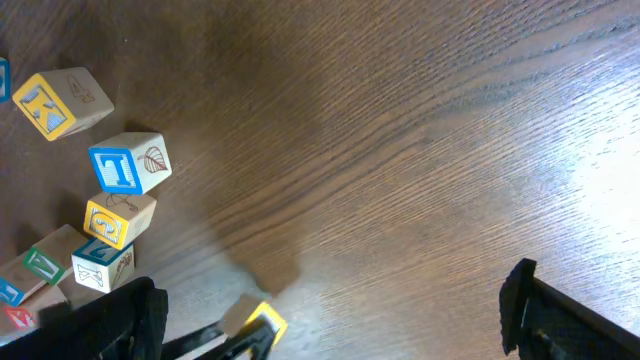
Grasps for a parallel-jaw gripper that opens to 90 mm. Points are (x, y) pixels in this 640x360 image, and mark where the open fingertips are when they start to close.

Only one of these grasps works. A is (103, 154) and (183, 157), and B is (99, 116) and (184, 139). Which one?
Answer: A

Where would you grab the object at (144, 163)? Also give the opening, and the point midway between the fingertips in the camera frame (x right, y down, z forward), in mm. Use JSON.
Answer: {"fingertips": [[128, 101], [174, 203]], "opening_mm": 72, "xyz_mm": [-108, -16, 212]}

